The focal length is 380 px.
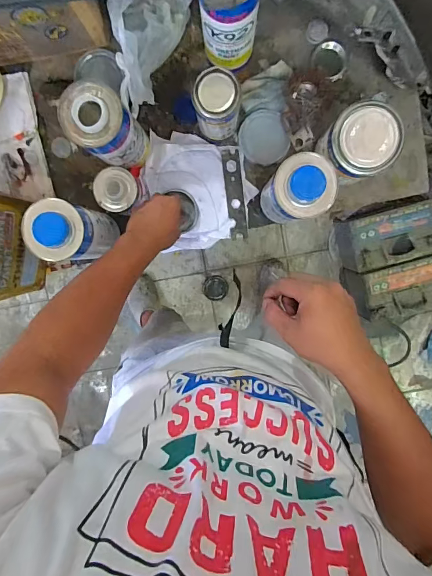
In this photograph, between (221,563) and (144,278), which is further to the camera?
(144,278)

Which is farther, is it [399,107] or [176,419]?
[399,107]

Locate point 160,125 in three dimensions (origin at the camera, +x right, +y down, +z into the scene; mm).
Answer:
(-101, -294, 683)

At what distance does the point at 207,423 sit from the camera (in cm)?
34.1

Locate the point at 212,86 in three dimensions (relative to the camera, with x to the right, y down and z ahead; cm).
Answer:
(-0.5, -28.9, 54.0)

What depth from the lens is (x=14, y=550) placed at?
0.202 meters

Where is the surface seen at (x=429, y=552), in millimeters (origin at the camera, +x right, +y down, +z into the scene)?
(206, 254, 362)

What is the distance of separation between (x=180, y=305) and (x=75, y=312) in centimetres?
105.4

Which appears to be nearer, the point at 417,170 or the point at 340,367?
the point at 340,367

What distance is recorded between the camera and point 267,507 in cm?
27.8

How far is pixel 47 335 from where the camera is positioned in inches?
14.69

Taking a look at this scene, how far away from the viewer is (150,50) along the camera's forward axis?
63.1 cm

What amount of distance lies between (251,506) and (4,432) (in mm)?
193

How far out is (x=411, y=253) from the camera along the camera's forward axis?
1193mm

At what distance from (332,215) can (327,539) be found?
1.287 m

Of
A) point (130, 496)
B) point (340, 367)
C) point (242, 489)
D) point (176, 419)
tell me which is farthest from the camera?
point (340, 367)

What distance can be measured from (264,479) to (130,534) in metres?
0.120

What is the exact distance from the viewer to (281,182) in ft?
1.617

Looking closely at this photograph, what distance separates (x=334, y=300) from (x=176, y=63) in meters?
0.532

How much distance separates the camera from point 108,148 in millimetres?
520

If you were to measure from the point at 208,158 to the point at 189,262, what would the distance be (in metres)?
0.781

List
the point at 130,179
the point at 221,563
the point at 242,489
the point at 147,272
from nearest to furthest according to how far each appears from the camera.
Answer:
the point at 221,563
the point at 242,489
the point at 130,179
the point at 147,272

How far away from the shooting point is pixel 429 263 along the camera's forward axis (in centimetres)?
120.6
